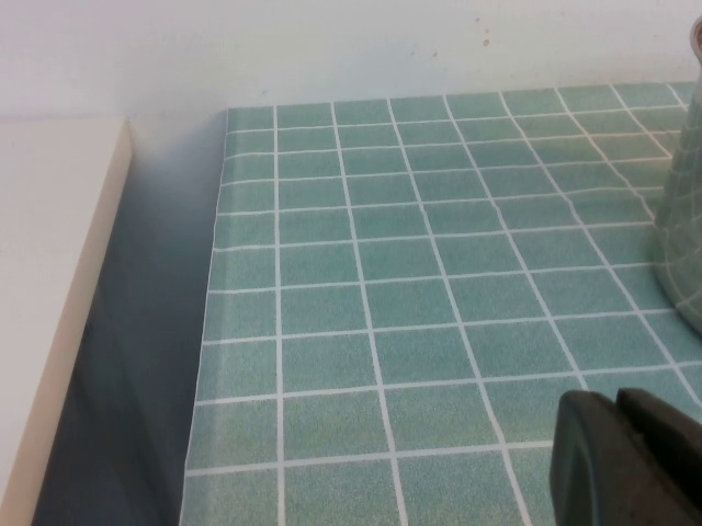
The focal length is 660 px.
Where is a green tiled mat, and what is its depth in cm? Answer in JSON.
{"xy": [417, 285], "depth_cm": 39.4}
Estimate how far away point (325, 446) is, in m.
0.306
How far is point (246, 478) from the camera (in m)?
0.293
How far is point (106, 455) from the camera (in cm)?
81.3
